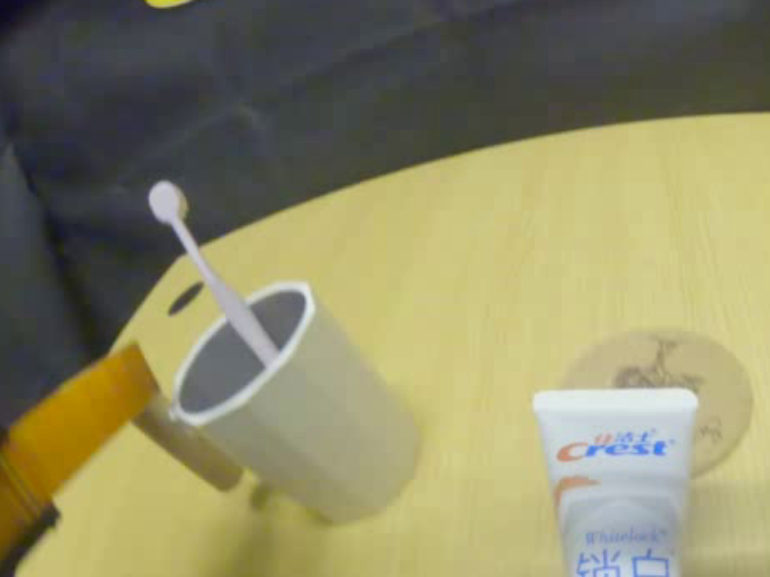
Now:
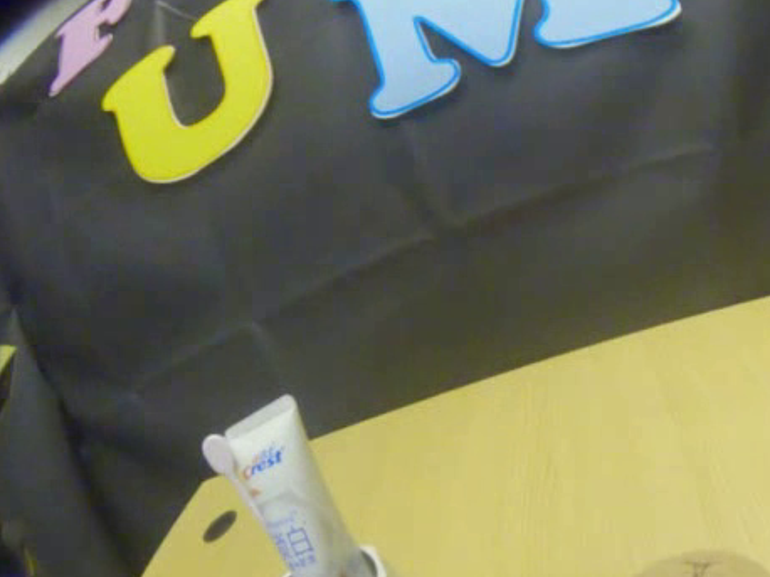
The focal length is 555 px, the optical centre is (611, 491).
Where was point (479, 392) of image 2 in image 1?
[472, 168]
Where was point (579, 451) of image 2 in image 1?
[562, 225]
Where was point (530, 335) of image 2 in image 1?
[535, 117]
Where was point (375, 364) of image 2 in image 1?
[368, 140]
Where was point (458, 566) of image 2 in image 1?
[414, 327]
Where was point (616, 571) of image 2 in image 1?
[575, 340]
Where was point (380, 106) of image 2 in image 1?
out of view
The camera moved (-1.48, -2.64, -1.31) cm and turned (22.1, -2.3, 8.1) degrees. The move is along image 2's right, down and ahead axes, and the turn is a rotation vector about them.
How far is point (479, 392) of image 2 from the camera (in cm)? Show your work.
In image 1: (472, 168)
Lens distortion: too large to triangulate
Depth ≈ 59.3 cm
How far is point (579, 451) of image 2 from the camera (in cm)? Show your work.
In image 1: (562, 225)
Lens distortion: too large to triangulate
Depth ≈ 43.2 cm
